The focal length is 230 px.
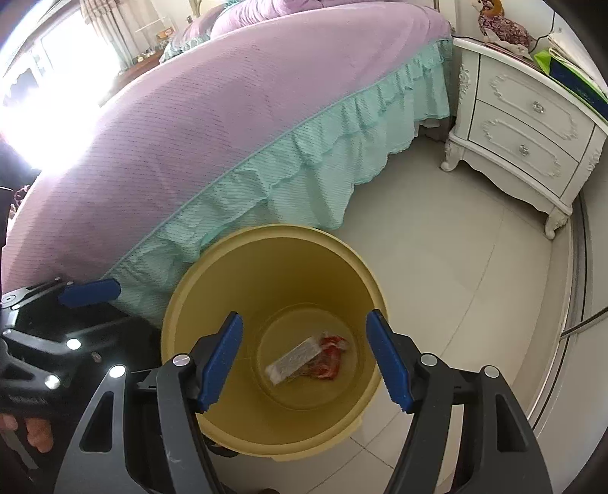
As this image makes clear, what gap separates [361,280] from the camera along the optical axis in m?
0.27

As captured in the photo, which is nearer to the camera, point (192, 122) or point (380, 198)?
point (192, 122)

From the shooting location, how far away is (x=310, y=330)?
0.47 m

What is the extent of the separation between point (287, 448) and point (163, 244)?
27.7 cm

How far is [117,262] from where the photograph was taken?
8.80 inches

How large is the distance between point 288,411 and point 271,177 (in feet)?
1.30

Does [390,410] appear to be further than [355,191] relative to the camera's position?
No

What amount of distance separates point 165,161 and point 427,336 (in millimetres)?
551

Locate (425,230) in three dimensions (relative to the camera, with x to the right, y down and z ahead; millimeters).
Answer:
(329, -66, 565)

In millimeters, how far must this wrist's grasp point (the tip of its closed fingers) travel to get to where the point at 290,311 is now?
377

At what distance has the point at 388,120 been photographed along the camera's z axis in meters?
0.42

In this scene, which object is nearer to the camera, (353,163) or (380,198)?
(353,163)

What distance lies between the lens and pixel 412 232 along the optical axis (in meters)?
0.57

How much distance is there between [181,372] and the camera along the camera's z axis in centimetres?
6.5

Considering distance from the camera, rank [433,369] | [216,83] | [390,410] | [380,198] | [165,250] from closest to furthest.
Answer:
1. [433,369]
2. [216,83]
3. [165,250]
4. [390,410]
5. [380,198]

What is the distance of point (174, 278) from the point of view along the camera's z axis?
1.000 feet

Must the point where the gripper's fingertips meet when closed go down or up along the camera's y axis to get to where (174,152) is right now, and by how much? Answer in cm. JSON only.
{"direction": "up", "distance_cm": 14.6}

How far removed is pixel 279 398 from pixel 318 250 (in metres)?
0.31

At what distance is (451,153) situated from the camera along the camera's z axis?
1.900 ft

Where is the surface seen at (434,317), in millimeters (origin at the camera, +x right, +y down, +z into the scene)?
(293, 139, 452)

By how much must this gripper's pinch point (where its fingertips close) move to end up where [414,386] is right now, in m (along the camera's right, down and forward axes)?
(0.036, 0.008, -0.066)

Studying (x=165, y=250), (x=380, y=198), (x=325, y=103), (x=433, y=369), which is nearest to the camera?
(x=433, y=369)

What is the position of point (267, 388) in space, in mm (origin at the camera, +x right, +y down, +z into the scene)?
(-72, 271, 418)

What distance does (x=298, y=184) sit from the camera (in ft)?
1.22

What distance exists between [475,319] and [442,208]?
1.082 feet

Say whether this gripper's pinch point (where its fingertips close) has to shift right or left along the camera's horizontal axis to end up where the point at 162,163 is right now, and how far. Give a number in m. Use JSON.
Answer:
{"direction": "left", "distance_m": 0.152}

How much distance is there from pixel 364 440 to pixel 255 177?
0.52 metres
